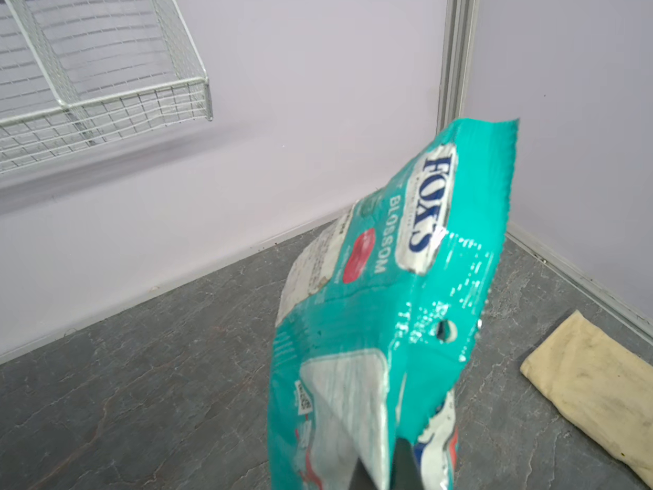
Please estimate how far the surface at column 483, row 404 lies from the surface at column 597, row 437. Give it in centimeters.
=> 11.8 cm.
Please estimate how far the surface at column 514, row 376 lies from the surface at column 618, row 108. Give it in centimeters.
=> 35.9 cm.
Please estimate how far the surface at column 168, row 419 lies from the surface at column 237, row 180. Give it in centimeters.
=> 32.6 cm.
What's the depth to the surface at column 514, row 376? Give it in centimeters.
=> 40.3 cm.
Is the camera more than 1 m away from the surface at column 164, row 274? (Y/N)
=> N.
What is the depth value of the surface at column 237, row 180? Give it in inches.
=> 23.3 in.
